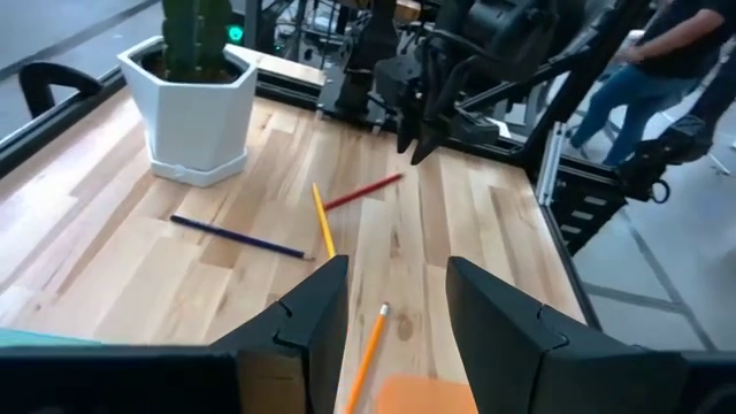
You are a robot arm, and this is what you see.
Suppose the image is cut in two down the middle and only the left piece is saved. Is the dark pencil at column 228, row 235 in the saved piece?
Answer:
Yes
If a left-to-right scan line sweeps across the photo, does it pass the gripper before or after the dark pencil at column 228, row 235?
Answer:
After
